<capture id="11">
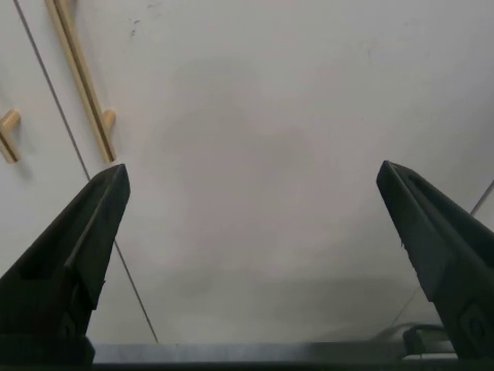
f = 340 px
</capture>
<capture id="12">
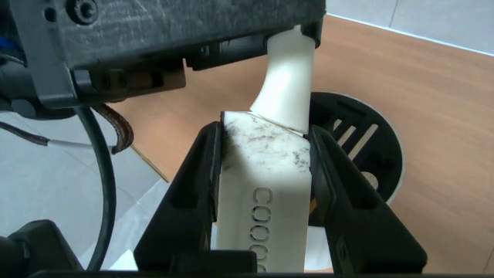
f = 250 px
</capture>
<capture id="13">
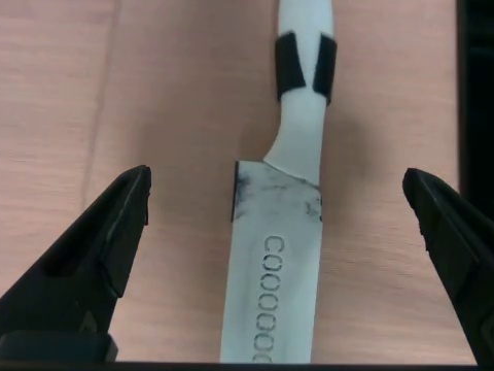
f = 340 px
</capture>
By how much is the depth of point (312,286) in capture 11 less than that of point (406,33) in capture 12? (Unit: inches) 4.6 inches
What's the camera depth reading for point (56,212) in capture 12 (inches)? 40.0 inches
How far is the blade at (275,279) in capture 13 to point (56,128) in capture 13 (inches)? 5.6 inches
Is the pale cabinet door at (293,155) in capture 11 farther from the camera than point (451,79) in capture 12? no
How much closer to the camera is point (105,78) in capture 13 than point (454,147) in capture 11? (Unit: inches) 3.6 inches
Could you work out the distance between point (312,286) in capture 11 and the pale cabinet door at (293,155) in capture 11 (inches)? 9.2 inches
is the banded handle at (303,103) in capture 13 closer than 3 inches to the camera no
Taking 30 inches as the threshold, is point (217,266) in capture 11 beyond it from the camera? no
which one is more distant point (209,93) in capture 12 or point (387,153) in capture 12 point (209,93) in capture 12
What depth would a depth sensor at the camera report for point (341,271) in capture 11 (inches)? 16.3 inches
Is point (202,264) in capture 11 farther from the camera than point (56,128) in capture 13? yes
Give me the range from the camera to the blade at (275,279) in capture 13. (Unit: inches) 5.9 inches
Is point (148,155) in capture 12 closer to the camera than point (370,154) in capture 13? no
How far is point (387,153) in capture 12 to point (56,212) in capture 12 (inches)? 48.6 inches
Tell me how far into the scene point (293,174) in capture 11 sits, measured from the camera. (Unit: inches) 11.5 inches
